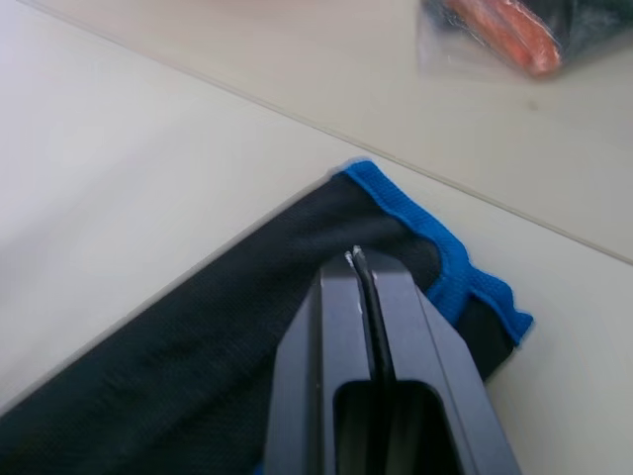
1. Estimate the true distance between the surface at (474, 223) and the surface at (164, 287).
10.8 centimeters.
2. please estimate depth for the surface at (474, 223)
13.5 centimeters.
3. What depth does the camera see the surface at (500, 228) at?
13.3 centimeters.
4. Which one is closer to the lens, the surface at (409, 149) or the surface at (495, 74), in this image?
The surface at (409, 149).
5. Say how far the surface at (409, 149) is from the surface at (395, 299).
10.2 centimeters.
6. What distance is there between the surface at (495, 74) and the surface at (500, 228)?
9.0 centimeters.
